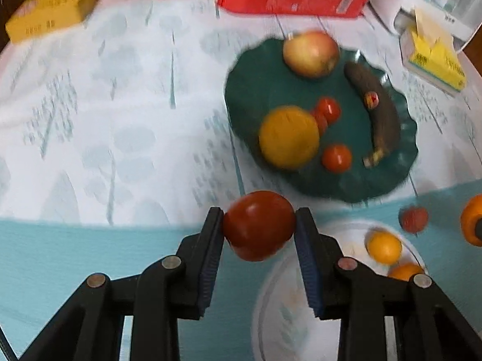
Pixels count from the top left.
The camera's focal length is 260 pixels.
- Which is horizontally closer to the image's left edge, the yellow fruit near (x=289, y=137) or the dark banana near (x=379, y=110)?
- The yellow fruit
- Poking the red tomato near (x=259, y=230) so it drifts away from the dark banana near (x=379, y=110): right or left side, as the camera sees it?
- Right
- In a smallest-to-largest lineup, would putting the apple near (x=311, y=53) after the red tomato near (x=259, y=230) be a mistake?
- No
